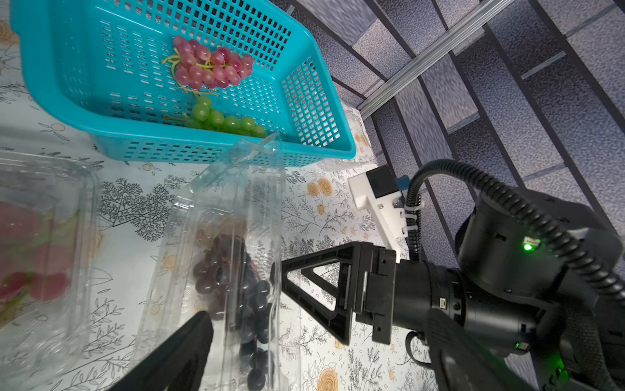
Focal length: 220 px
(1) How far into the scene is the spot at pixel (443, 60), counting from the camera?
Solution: Roughly 0.624 metres
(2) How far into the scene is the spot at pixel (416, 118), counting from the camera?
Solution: Roughly 0.673 metres
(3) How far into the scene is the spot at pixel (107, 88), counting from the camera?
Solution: Roughly 0.244 metres
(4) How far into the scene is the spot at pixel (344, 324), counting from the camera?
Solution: Roughly 0.156 metres
